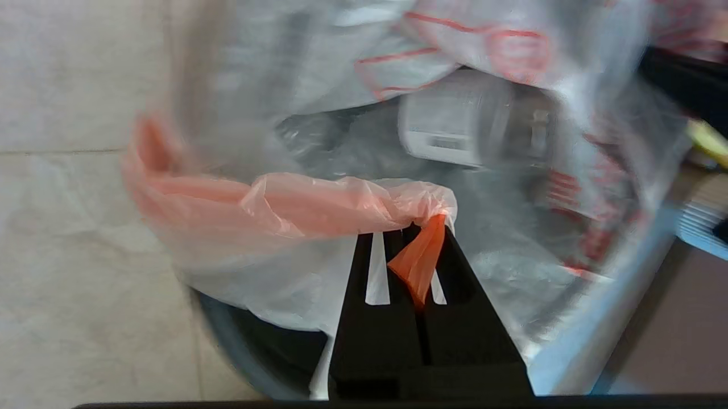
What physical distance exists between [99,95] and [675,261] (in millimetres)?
1326

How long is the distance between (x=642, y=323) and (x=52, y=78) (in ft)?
4.59

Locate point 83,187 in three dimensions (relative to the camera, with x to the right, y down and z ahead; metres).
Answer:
(-0.256, -0.020, 0.338)

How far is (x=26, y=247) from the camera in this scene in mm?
336

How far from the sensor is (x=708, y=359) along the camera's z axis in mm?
948

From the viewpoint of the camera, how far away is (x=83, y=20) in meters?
0.29

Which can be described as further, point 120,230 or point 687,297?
point 687,297

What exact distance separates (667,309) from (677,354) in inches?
4.69

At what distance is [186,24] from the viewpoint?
1.043 feet

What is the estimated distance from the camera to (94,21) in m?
0.29

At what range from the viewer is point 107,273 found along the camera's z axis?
383mm

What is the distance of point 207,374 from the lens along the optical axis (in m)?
0.50

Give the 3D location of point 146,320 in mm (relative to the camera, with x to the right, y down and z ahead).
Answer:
(-250, 130, 428)

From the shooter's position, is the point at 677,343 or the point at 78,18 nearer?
the point at 78,18

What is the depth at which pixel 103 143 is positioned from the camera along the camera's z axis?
1.085 feet

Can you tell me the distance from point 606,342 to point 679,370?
0.558 feet

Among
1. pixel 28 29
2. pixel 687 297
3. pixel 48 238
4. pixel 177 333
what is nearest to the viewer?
pixel 28 29
